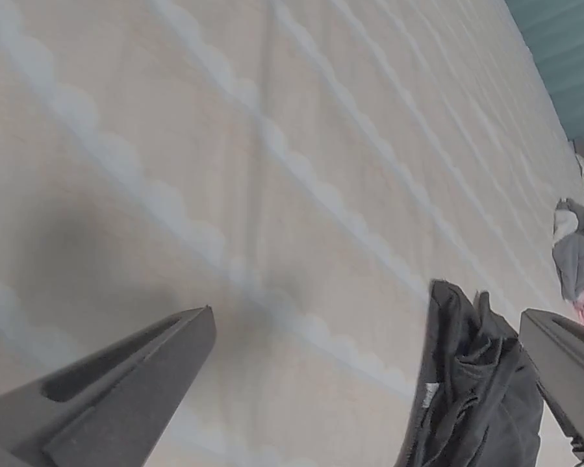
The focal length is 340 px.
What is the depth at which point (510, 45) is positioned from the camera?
713 mm

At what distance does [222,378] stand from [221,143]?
4.68 inches

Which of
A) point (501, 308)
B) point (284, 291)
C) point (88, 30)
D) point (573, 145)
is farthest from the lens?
point (573, 145)

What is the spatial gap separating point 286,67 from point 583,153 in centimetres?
202.3

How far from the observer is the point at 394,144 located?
28.0 centimetres

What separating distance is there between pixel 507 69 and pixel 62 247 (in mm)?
851

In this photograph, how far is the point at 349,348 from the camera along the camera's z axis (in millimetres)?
220

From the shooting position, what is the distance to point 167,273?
15.8 cm

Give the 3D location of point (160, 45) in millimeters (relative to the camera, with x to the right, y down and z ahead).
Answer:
(-74, -94, 159)

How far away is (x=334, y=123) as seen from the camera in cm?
23.6

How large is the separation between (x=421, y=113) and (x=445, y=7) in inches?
11.18

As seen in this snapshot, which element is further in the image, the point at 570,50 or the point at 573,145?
the point at 573,145

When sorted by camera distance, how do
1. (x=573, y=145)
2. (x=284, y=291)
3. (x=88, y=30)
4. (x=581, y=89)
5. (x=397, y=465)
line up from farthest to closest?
(x=573, y=145), (x=581, y=89), (x=397, y=465), (x=284, y=291), (x=88, y=30)

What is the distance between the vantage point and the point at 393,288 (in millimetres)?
254

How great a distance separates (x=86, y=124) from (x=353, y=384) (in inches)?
8.27

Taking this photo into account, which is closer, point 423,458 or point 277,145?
point 277,145

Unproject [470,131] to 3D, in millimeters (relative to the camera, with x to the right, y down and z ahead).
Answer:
(236, -130, 392)

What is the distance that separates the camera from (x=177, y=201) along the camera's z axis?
6.43 inches

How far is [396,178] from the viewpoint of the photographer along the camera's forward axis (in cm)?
27.5

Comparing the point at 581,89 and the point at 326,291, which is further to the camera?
the point at 581,89

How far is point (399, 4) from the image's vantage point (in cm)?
32.5

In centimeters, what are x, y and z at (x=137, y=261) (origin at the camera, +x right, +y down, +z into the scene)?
(-6.8, 1.4, 15.0)
